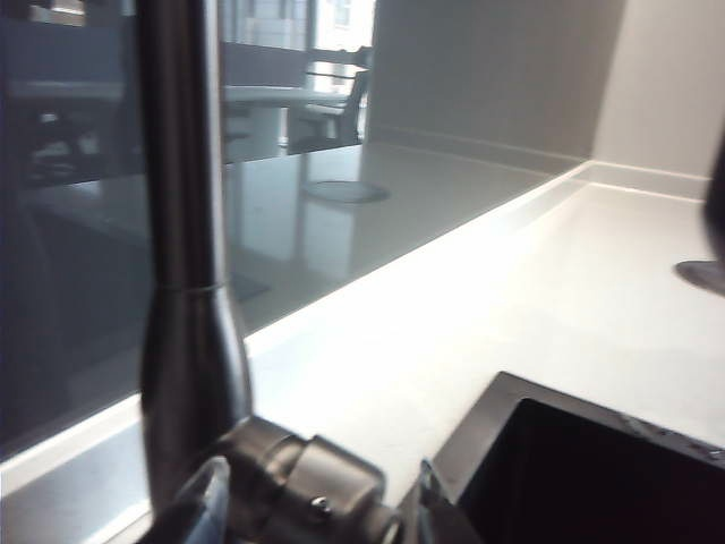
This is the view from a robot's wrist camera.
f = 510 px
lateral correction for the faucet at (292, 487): Left.
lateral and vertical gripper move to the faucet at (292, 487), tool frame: 15 mm left and 55 mm down.
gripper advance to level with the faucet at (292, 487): 42 mm.
